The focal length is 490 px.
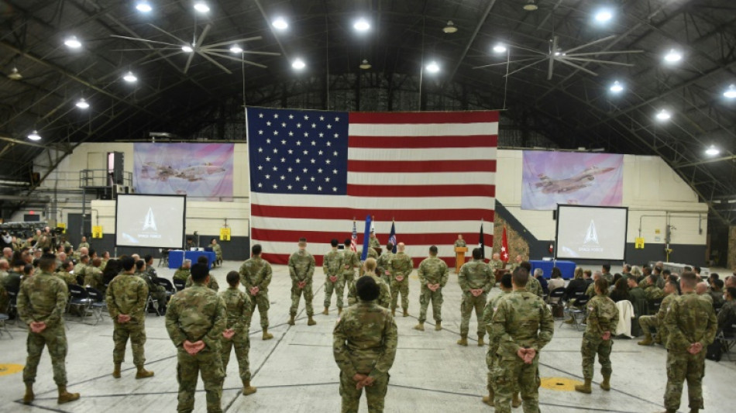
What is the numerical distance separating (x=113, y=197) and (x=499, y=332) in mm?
22175

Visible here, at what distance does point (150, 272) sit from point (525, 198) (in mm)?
17256

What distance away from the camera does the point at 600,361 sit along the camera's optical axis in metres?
6.04

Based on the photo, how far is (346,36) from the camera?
71.2ft

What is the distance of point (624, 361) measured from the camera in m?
7.53

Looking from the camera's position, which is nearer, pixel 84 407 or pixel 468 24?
pixel 84 407

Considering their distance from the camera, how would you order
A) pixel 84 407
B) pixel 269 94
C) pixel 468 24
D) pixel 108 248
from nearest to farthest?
pixel 84 407
pixel 468 24
pixel 108 248
pixel 269 94

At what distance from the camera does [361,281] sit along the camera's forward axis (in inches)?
154

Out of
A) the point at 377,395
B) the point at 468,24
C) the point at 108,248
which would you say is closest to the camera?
the point at 377,395

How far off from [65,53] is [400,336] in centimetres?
1579

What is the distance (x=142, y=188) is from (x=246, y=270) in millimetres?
17662

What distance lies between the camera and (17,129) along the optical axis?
20.1 meters

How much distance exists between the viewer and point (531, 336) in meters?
4.50

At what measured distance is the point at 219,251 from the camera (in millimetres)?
18484

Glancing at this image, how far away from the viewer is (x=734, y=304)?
303 inches

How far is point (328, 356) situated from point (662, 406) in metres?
4.37

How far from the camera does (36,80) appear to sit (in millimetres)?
17734

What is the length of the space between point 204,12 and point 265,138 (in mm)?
4247

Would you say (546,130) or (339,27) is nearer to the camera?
(339,27)

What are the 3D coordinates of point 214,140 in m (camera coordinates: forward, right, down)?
(23.78, -7.52, -3.22)

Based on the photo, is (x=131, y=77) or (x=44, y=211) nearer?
(x=131, y=77)

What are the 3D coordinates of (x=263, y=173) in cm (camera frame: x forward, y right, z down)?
(1570, -337, -105)

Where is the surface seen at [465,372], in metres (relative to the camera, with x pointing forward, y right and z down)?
(6.72, 1.34, 2.29)
